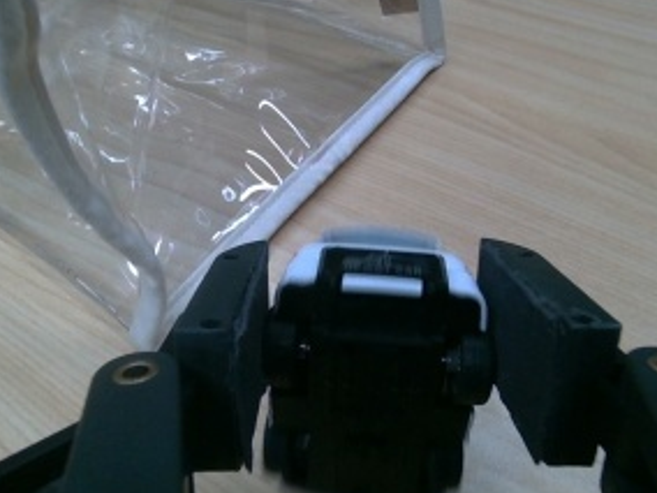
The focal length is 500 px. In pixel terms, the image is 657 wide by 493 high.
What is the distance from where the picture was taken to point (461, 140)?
219 millimetres

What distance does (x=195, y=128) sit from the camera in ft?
0.729

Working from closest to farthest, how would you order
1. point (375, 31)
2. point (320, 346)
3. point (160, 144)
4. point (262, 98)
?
point (320, 346)
point (160, 144)
point (262, 98)
point (375, 31)

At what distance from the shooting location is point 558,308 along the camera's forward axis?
7.3 centimetres

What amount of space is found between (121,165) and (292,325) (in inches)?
5.82

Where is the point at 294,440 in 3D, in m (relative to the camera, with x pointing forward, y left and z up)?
(0.096, 0.006, -0.037)

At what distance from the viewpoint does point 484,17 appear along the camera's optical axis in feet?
0.943

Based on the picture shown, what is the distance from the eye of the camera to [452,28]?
278 millimetres

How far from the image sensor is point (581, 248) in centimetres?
18.1

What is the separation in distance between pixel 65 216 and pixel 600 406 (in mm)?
185

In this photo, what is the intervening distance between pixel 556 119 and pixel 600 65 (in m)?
0.057

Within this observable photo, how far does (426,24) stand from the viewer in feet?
0.789

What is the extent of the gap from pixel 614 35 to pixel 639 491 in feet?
0.943

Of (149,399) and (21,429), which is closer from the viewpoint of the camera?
(149,399)

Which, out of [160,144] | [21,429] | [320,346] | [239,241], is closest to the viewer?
[320,346]

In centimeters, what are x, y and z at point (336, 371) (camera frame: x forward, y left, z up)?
(8.9, -0.1, -2.2)

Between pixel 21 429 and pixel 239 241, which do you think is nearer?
pixel 21 429

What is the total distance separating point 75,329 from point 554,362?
144 millimetres

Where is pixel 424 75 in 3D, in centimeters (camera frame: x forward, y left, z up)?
(24.4, -4.7, 8.4)

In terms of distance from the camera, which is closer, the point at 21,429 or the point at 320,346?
the point at 320,346

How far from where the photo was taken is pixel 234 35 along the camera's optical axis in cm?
27.2

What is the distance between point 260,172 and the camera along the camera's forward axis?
20.5cm

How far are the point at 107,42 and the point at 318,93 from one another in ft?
0.400
